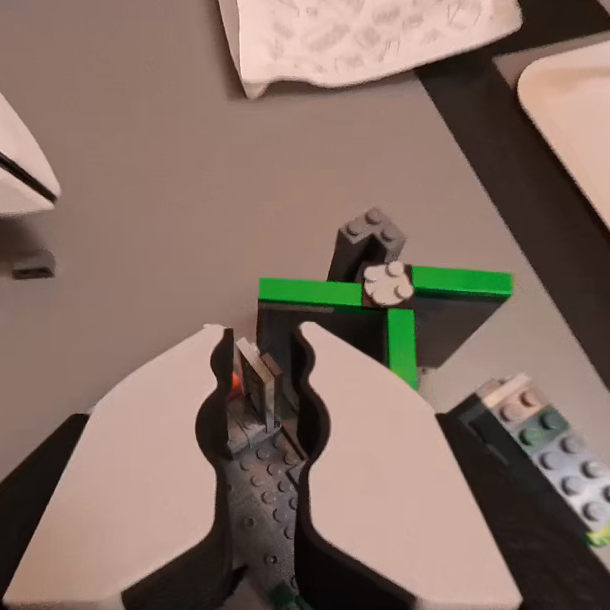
camera-nearest of the spot at [553, 204] and the spot at [343, 455] = spot at [343, 455]
the spot at [348, 151] distance to camera (inches) = 11.2
sensor-to-spot at [605, 115] distance (inches) = 12.1
which farther the spot at [400, 36] or the spot at [48, 260] = spot at [400, 36]
measured depth of the spot at [196, 500] (inches) = 2.9
